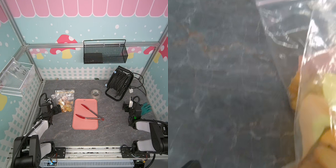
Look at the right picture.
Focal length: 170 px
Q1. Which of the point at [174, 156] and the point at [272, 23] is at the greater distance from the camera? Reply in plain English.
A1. In this photo, of the point at [174, 156] and the point at [272, 23], the more distant one is the point at [272, 23].

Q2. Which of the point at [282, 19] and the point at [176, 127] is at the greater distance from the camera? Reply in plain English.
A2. In this photo, of the point at [282, 19] and the point at [176, 127], the more distant one is the point at [282, 19].

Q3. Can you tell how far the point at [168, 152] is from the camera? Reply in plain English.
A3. The distance from the camera to the point at [168, 152] is 6.4 in.

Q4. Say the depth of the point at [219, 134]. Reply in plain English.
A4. Looking through the camera, the point at [219, 134] is about 6.6 in away.

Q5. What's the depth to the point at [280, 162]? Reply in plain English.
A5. The z-distance from the camera to the point at [280, 162] is 6.4 in.

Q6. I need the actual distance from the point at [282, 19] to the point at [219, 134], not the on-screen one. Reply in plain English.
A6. The point at [282, 19] and the point at [219, 134] are 6.0 in apart.

